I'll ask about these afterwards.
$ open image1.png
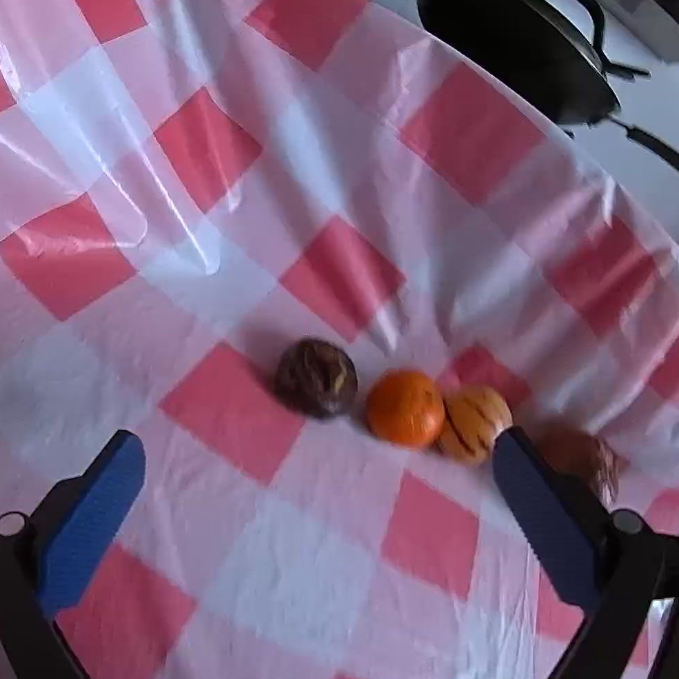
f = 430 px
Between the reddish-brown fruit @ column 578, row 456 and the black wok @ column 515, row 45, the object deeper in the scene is the black wok.
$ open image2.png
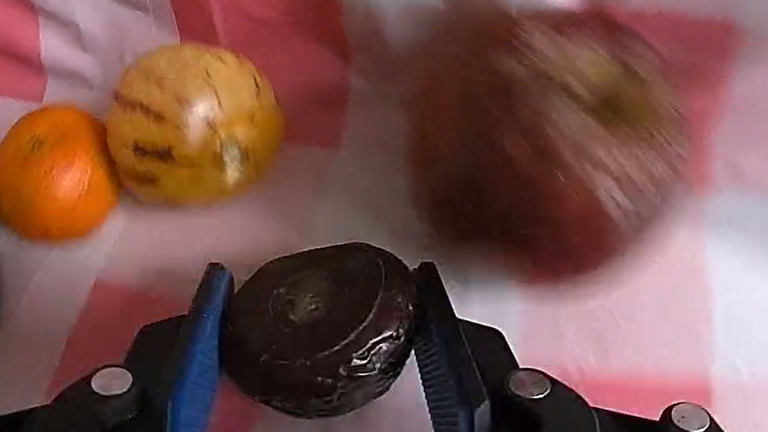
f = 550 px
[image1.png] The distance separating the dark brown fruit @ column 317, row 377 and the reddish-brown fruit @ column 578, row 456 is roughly 0.17 meters.
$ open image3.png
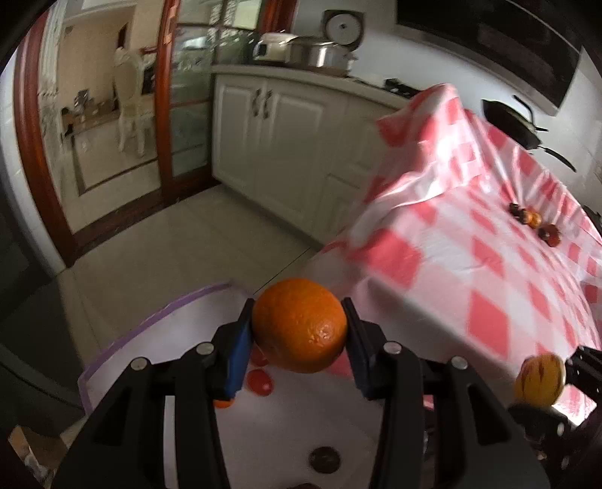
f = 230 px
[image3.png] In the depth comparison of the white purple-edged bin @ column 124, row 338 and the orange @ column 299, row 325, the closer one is the orange.
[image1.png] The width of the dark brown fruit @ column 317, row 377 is 0.04 meters.
